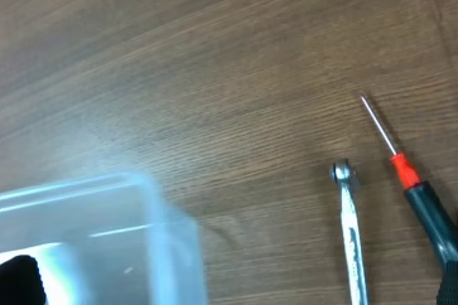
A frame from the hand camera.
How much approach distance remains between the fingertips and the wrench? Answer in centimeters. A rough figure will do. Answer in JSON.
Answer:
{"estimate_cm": 16}
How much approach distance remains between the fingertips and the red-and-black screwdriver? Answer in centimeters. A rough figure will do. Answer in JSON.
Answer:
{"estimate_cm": 12}
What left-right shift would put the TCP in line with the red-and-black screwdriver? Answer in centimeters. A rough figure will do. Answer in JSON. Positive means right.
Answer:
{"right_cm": 13}
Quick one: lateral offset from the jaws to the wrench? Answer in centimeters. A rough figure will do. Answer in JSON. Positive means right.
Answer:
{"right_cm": 6}
